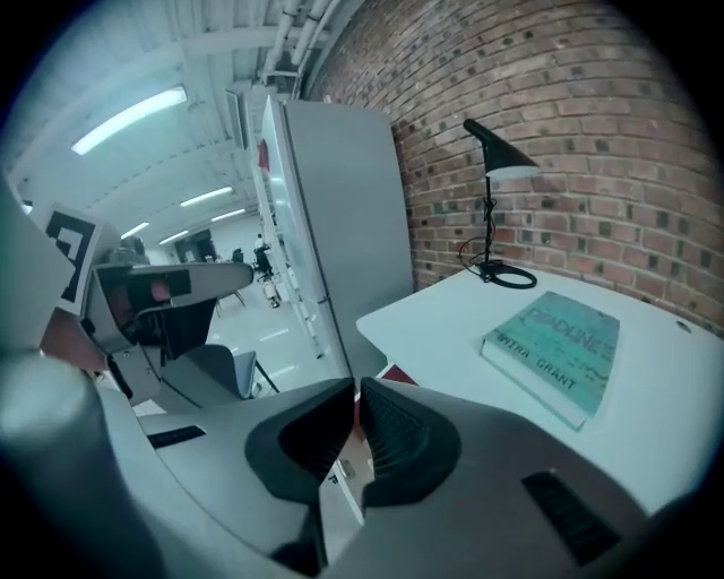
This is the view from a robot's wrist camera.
more remote of the spot at pixel [376, 256] and the spot at pixel [294, 382]: The spot at pixel [294, 382].
estimated depth of the spot at pixel [361, 273]: 0.753 m.
viewer distance to the spot at pixel [381, 238]: 0.757 m.
real distance the spot at pixel [376, 256] to the spot at pixel [361, 273]: 0.105 m.
